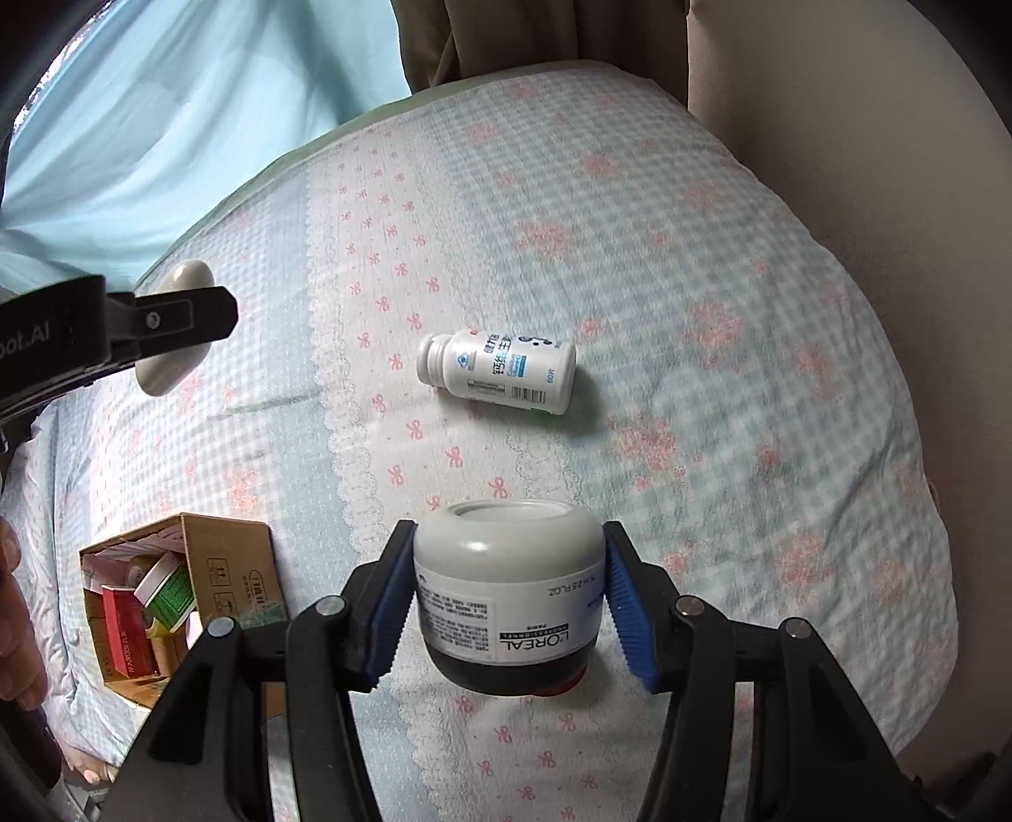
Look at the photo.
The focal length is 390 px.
1. If an ultrasonic sensor beside the lens pinged both, which echo would return last: the white lid at pixel (486, 540) or the white pill bottle at pixel (522, 372)?
the white pill bottle
2. With y pointing up, when moving the mouse from the white pill bottle at pixel (522, 372) to the white lid at pixel (486, 540), is the vertical offset negative or positive?
negative
3. For an observer way out past the white lid at pixel (486, 540) and the white pill bottle at pixel (522, 372), facing the camera, which would be the background object, the white pill bottle at pixel (522, 372) or the white lid at pixel (486, 540)?
the white lid
